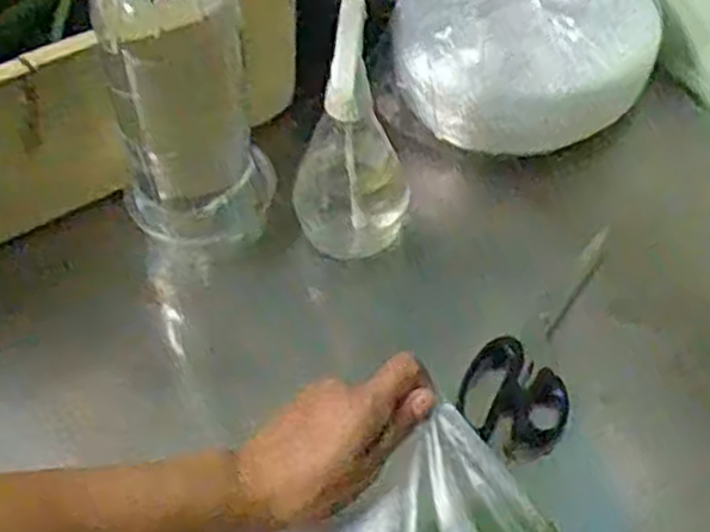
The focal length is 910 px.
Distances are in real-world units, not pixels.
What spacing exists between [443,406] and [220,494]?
0.133m

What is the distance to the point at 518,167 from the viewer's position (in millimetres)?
764

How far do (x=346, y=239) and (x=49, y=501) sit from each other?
348mm

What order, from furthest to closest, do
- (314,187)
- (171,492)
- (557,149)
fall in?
(557,149)
(314,187)
(171,492)

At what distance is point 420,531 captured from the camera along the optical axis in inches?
19.69

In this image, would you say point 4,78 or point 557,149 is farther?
point 557,149

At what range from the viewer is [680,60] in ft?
2.635

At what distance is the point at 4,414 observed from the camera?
729 mm

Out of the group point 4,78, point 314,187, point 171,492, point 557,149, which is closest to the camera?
point 171,492

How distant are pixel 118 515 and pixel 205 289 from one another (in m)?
0.306

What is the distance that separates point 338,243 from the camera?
0.725 m

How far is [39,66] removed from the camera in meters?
0.618

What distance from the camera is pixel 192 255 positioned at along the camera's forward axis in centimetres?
70.7

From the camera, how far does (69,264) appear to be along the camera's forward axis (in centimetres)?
71.5

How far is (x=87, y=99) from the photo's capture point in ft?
2.098

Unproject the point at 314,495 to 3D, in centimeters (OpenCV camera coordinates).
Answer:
(-2.1, 12.2, 49.3)

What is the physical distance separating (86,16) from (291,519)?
0.352 m

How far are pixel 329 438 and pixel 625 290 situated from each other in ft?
1.104

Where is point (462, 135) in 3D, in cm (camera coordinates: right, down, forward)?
(9.1, -11.0, 75.6)

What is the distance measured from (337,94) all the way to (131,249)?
20.9 centimetres

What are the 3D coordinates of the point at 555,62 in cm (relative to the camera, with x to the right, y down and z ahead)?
(16.2, -16.4, 72.0)

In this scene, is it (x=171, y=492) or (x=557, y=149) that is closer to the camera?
(x=171, y=492)
